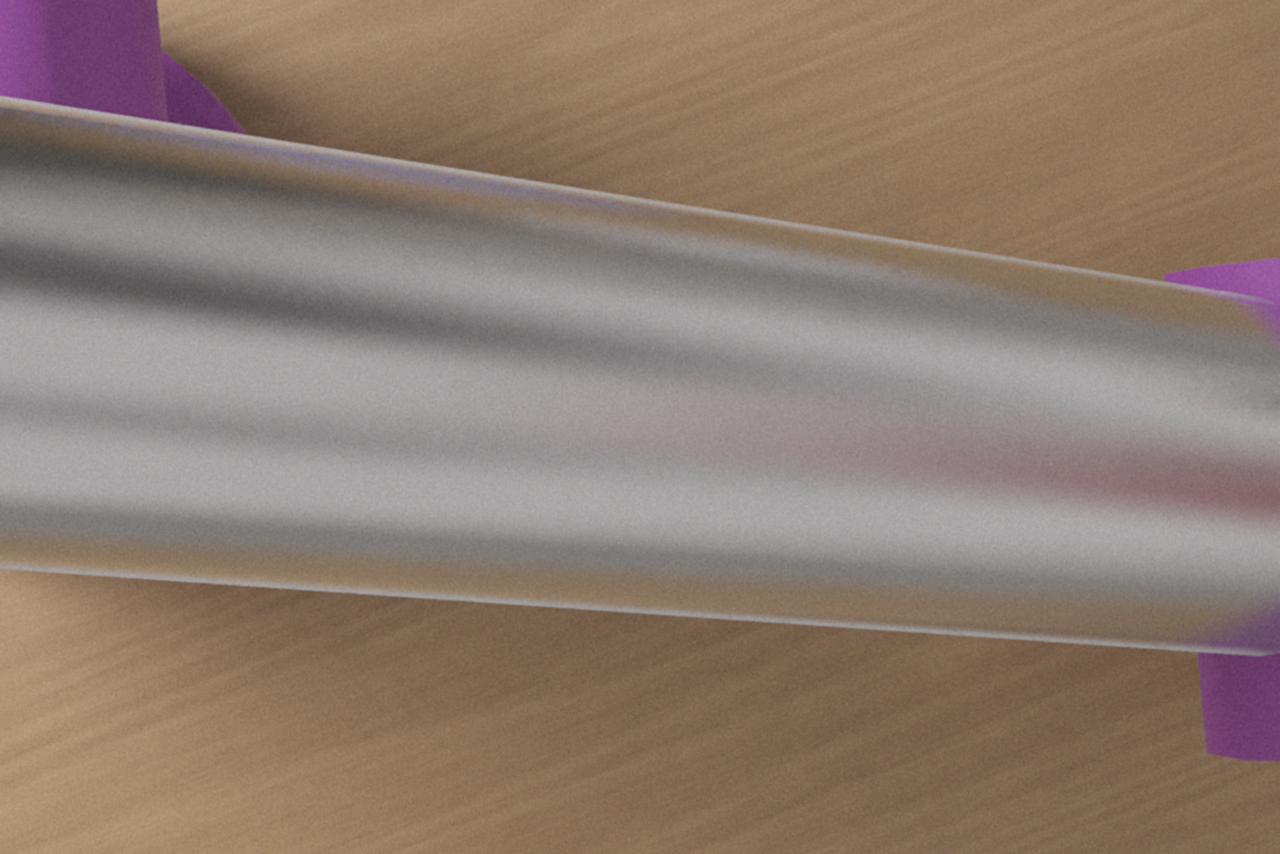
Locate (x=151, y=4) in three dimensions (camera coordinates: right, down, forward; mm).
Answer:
(-99, -85, 705)

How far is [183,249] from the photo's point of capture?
49.8 centimetres

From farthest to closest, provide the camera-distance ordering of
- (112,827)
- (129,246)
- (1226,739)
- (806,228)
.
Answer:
(112,827), (1226,739), (806,228), (129,246)

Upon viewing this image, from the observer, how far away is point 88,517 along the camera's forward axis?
0.500 meters

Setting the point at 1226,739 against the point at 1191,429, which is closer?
the point at 1191,429

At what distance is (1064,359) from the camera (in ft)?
1.981

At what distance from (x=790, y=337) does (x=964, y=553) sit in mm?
56

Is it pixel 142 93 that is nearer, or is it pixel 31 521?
pixel 31 521

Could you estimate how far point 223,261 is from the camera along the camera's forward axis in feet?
1.644

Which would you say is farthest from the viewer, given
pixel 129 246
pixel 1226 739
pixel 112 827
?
pixel 112 827

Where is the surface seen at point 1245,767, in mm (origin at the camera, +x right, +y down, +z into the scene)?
(139, 78, 800)

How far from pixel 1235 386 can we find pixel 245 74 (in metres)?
0.272

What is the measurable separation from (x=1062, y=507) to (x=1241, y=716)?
10.4cm

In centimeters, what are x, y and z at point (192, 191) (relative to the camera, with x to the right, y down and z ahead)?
(-6.5, -3.4, 50.4)

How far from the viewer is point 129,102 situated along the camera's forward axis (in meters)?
0.688

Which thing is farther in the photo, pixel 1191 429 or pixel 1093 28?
pixel 1093 28

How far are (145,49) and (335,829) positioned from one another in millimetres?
198

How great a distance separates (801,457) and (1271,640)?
13.8 cm

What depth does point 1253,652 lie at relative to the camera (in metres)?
0.674

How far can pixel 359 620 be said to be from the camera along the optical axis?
2.625ft

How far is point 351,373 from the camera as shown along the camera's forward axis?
0.512m

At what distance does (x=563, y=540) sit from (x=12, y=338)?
0.105 meters

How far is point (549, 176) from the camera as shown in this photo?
800 millimetres
